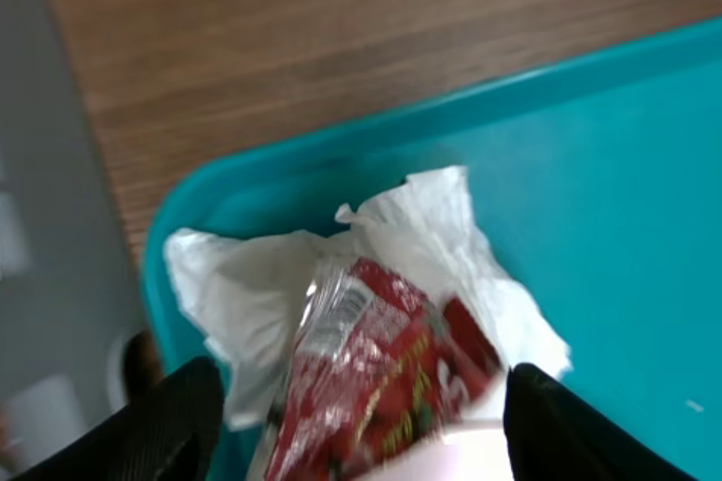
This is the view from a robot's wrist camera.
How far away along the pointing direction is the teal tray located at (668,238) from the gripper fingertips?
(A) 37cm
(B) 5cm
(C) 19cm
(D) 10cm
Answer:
D
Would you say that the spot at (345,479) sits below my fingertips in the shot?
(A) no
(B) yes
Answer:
B
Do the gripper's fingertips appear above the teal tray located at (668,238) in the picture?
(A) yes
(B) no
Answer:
B
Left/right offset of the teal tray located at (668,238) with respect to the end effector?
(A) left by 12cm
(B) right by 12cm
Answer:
B
